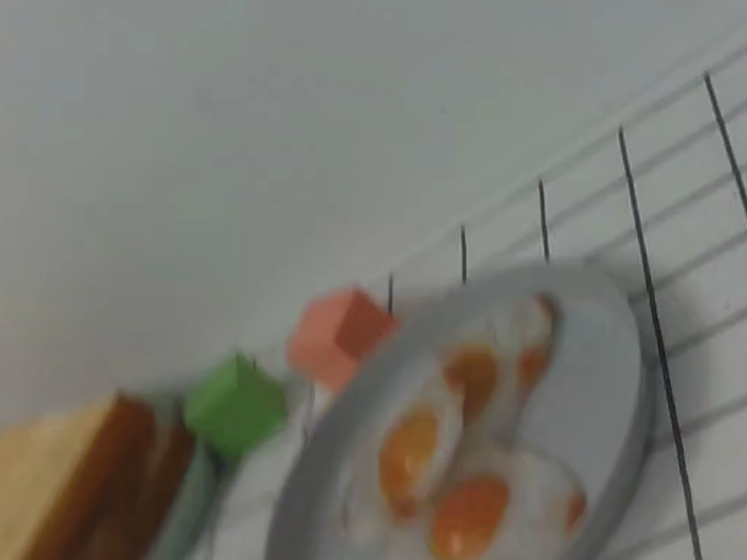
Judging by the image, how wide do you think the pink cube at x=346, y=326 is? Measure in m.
0.048 m.

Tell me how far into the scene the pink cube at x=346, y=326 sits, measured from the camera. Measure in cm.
60.0 cm.

